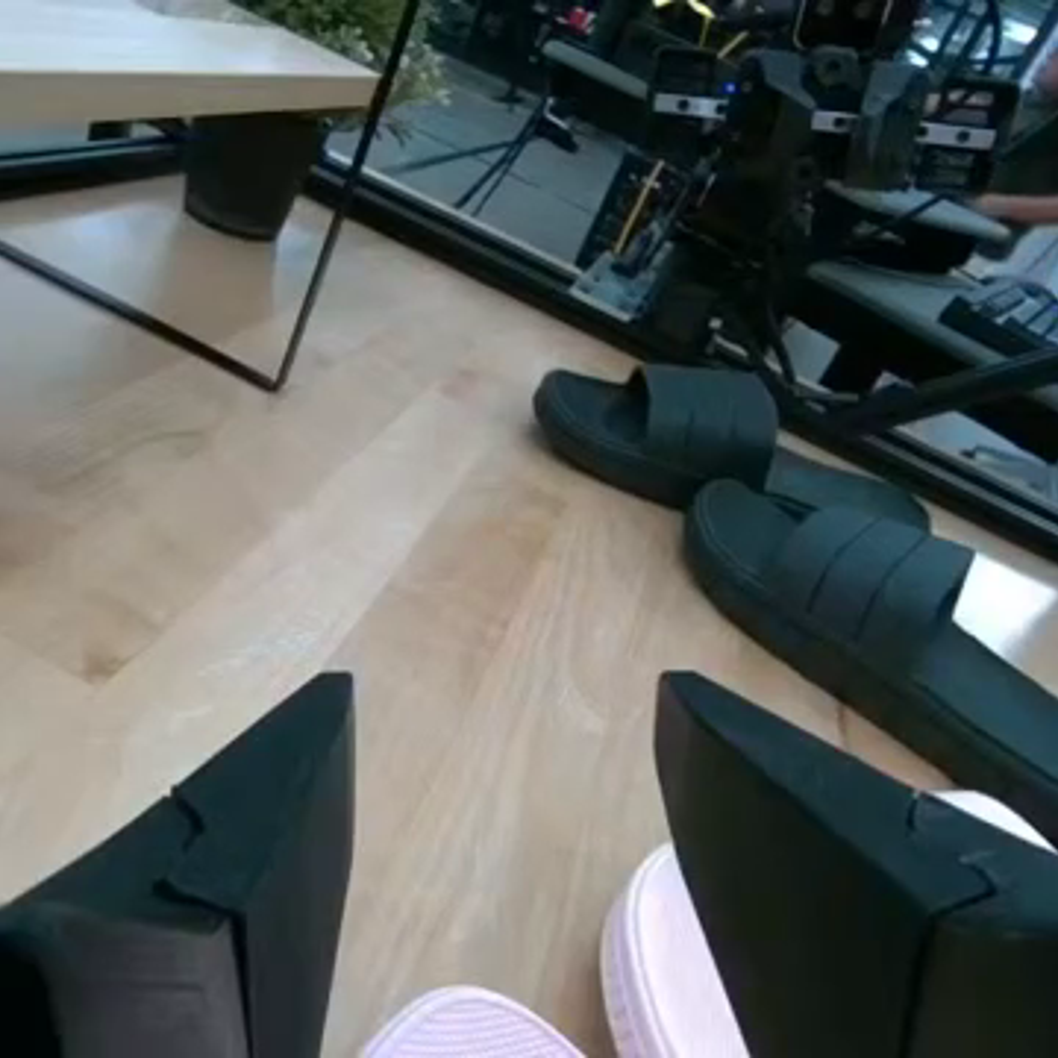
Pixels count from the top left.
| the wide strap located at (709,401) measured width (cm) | 7 |
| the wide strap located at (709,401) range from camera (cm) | 51 |
